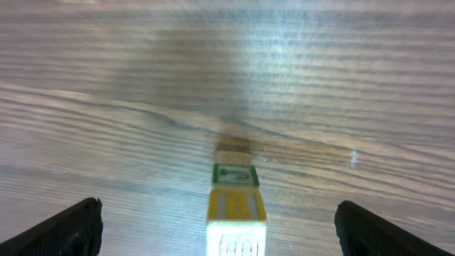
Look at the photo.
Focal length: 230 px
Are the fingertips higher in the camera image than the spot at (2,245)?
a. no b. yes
b

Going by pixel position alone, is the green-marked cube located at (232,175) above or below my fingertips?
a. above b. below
a

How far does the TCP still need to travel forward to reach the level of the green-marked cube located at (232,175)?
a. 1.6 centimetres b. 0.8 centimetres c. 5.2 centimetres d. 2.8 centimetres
c

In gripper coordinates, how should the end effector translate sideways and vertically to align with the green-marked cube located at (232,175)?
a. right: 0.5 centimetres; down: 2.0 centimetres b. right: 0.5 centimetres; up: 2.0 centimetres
a

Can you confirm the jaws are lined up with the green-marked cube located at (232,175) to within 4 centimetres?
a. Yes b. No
a

